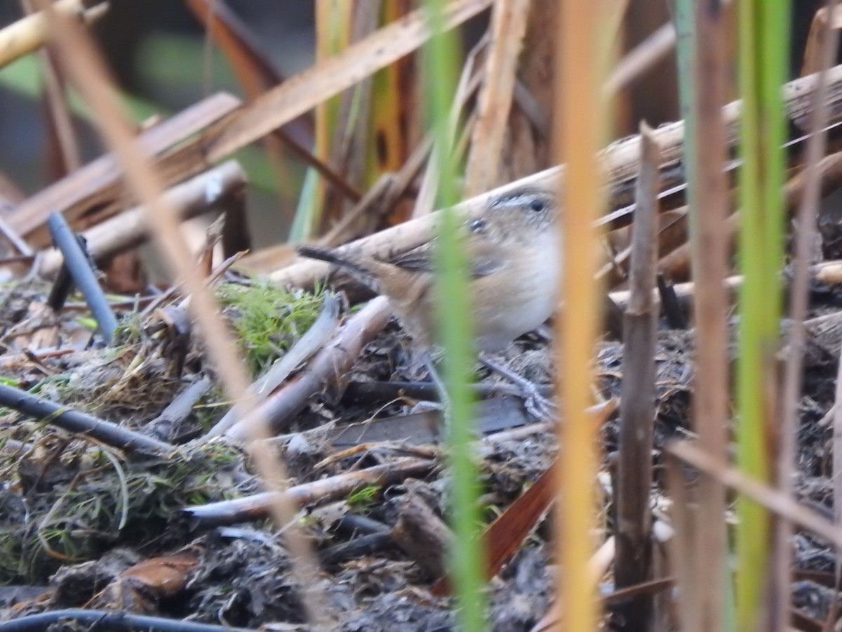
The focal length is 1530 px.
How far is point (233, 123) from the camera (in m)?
0.802
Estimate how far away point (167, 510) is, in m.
0.492
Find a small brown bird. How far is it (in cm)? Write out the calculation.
Position in the image: (492, 272)
Edge pixels: (303, 254), (558, 257)
Apparent size = √((558 − 303)² + (257 − 254)²) = 255 px
Physical size ≈ 10.7 cm
Depth = focal length × physical size / apparent size = 1530 × 10.7 / 255 = 64.2 cm
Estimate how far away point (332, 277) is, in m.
0.674
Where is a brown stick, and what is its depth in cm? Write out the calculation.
Position in the image: (135, 218)
Edge pixels: (38, 270), (241, 172)
Apparent size = √((241 − 38)² + (270 − 172)²) = 225 px
Physical size ≈ 11.5 cm
Depth = focal length × physical size / apparent size = 1530 × 11.5 / 225 = 78.2 cm
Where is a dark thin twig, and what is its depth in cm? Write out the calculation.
Position in the image: (83, 274)
Edge pixels: (52, 213), (113, 334)
Apparent size = √((113 − 52)² + (334 − 213)²) = 136 px
Physical size ≈ 5.7 cm
Depth = focal length × physical size / apparent size = 1530 × 5.7 / 136 = 64.1 cm
